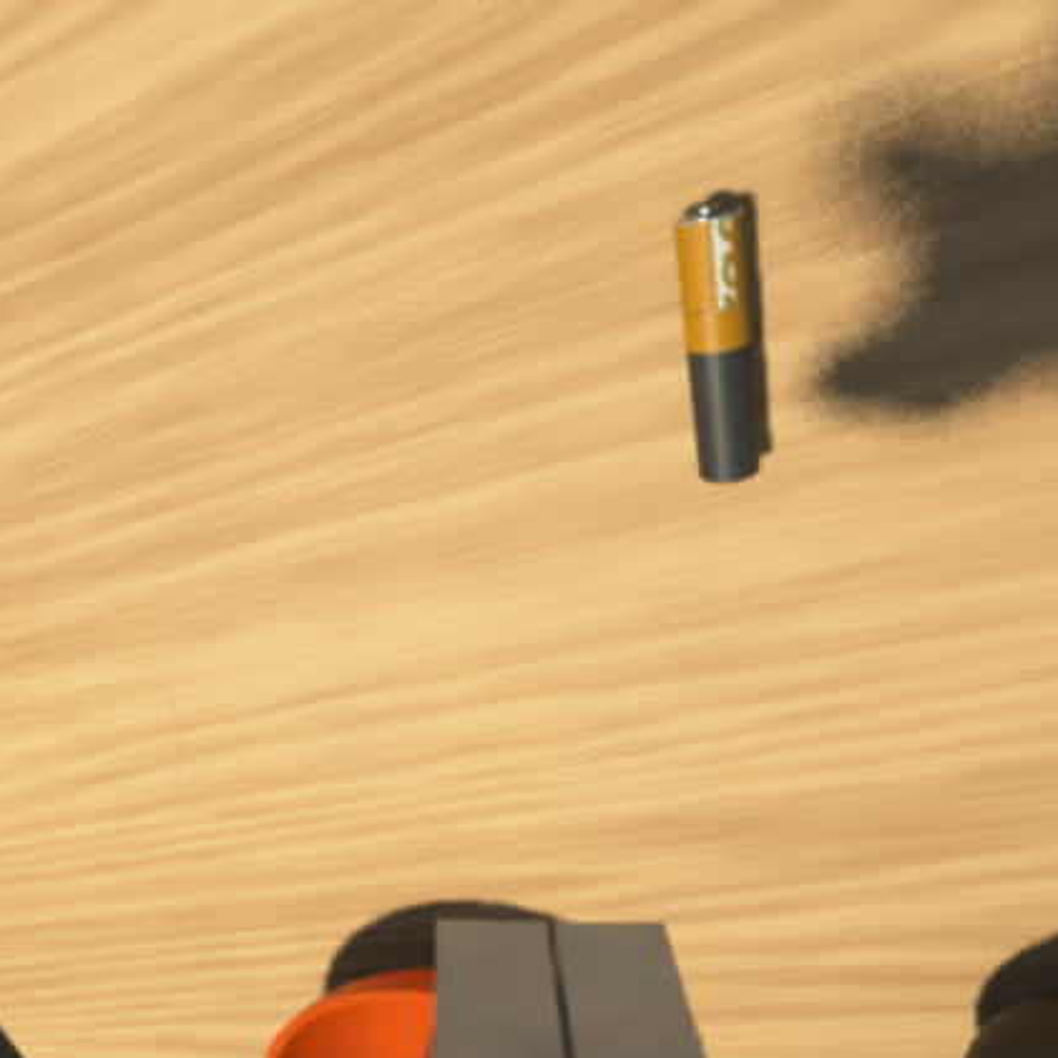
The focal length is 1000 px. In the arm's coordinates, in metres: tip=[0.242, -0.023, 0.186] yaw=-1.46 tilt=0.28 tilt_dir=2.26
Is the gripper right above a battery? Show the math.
Battery: at (717, 343)
Going straight down, the gripper lands at: (636, 504)
Gap right in the picture ≈ 0.011 m
Gap up in the picture ≈ 0.034 m
Picture right, in the arm's axes = (cos(yaw), sin(yaw)) = (cos(-1.46), sin(-1.46)) = (0.111, -0.994)
Picture up, in the arm's axes = (-sin(yaw), cos(yaw)) = (0.994, 0.111)
Move = gap right · picture right + gap up · picture up = 0.011 · (0.111, -0.994) + 0.034 · (0.994, 0.111) = (0.035, -0.007) m
Goal = tip + move = (0.242, -0.023) + (0.035, -0.007) = (0.277, -0.030) m
Distance to move = √(0.035² + (-0.007)²) = 0.036 m
Lined up (within 0.02 m)? 0.036 ≥ 0.02, so no
